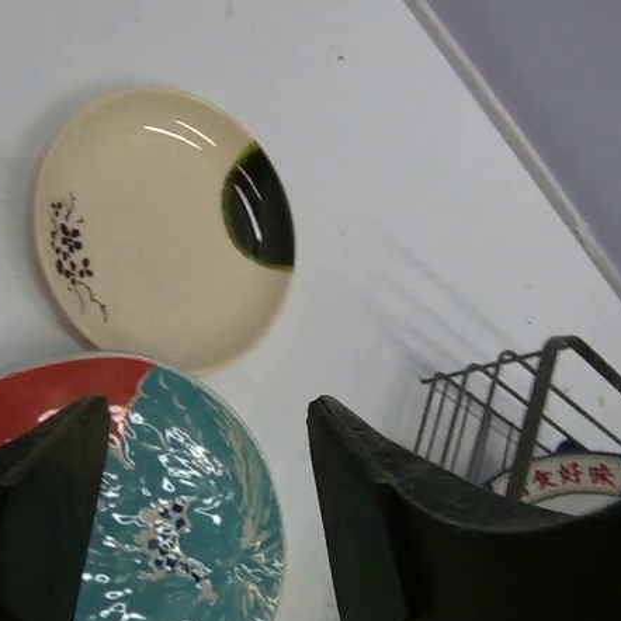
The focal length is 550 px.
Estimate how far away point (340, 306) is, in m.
0.36
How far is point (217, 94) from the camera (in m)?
0.32
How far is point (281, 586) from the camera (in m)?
0.30
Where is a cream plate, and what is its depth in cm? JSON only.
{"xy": [163, 225], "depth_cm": 29.6}
